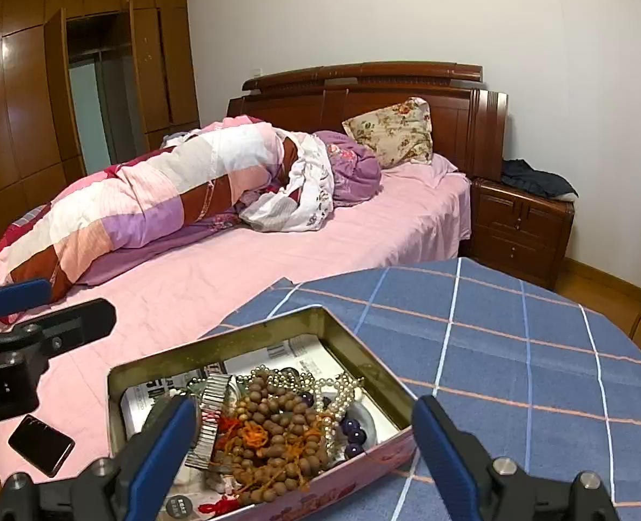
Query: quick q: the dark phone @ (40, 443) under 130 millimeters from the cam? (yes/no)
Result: No.
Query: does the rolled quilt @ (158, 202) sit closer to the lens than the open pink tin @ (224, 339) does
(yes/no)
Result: No.
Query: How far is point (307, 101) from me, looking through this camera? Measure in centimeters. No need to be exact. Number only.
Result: 204
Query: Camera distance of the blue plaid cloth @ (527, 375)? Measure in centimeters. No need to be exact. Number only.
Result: 26
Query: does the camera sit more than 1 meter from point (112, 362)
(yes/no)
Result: No.
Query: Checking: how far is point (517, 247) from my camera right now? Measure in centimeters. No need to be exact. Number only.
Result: 142
